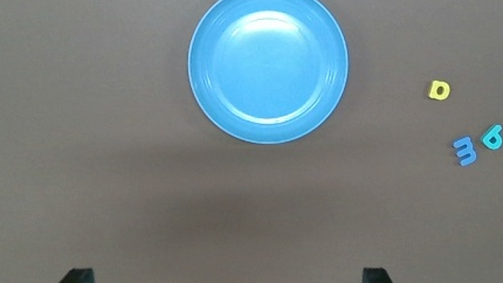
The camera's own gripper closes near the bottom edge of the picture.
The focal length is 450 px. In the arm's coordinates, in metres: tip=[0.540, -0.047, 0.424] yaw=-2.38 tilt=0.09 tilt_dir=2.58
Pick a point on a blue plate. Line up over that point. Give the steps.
Blue plate: at (269, 55)
Where the gripper would land: (243, 99)
Error right in the image ≈ 0.035 m
Error up in the image ≈ 0.055 m
Image right, in the arm's axes = (cos(yaw), sin(yaw)) = (cos(-2.38), sin(-2.38)) = (-0.724, -0.690)
Image up, in the arm's axes = (-sin(yaw), cos(yaw)) = (0.690, -0.724)
Move = error right × image right + error up × image up = 0.035 × (-0.724, -0.690) + 0.055 × (0.690, -0.724) = (0.013, -0.064) m
New position = tip + move = (0.540, -0.047) + (0.013, -0.064) = (0.553, -0.111) m
Distance to move = √(0.013² + (-0.064)²) = 0.065 m
Lined up before the move (within 0.02 m)? 0.065 ≥ 0.02, so no
